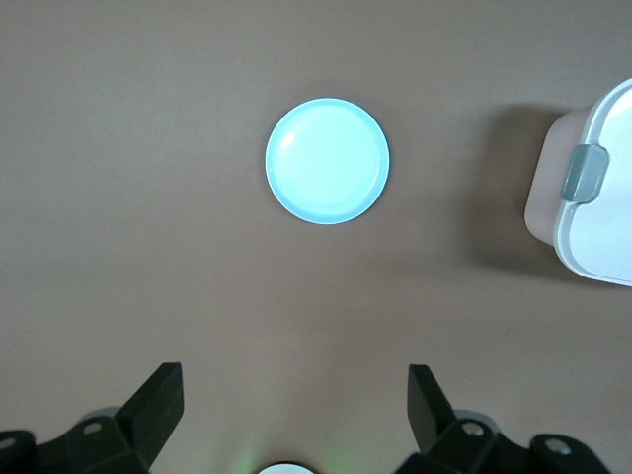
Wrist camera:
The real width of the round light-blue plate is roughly 7.3 in.
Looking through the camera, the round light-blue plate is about 22.8 in away.
